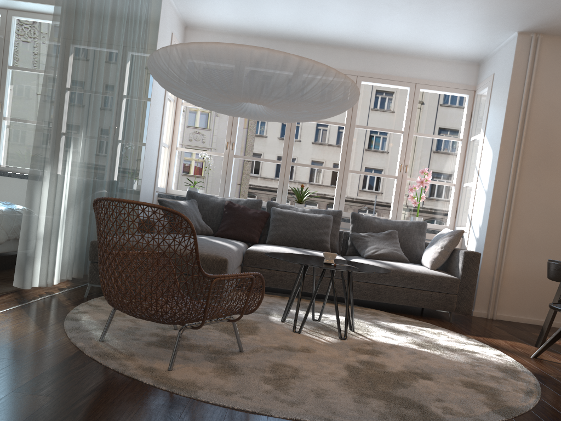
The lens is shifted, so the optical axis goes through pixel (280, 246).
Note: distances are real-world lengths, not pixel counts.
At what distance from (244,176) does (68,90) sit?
5899cm

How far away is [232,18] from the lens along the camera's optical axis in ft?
17.3

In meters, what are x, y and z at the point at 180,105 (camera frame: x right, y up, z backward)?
(-1.18, 1.67, -5.73)

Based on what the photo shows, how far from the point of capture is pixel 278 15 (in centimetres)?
502

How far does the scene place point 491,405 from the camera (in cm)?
220

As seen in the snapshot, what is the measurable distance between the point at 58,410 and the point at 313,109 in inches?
93.4

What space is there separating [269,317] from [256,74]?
5.37 ft

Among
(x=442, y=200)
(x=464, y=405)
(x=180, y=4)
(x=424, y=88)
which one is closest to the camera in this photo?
(x=464, y=405)

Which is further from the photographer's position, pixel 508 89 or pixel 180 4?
pixel 180 4

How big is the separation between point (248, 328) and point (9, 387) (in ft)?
4.94

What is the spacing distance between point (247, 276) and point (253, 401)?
613mm

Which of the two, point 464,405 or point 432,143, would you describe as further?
point 432,143

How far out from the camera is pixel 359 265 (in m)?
3.29

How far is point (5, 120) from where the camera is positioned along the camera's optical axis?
8.25ft

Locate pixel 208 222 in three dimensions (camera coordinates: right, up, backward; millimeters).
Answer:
(-750, 251, -5043)

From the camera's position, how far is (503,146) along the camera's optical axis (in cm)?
474

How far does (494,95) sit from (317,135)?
56.3m

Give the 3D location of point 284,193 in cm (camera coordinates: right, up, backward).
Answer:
(4, 64, -576)

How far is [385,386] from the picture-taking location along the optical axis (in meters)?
2.29

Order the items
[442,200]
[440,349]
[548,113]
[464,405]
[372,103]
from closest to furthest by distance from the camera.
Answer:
[464,405] < [440,349] < [548,113] < [442,200] < [372,103]

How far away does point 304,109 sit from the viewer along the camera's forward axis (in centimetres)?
323

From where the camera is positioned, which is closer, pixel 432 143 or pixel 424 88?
pixel 424 88

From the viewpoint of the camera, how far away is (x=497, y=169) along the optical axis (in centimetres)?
475
